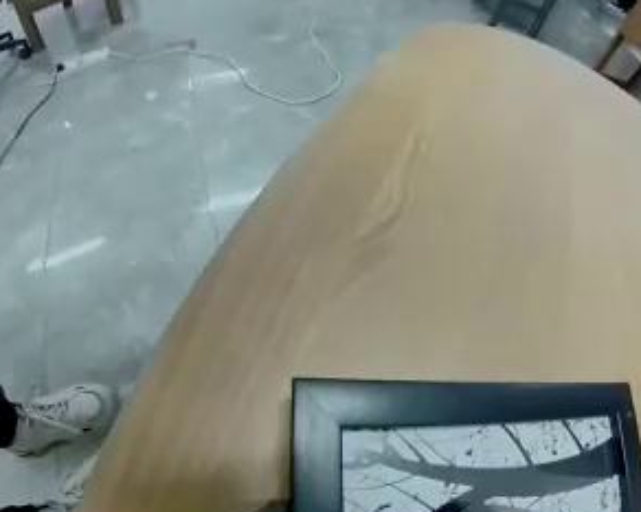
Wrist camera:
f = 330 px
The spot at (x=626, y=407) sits 10.5 cm from the camera.
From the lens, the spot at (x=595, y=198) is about 19.7 cm away.
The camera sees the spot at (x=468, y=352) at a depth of 12.8 cm.
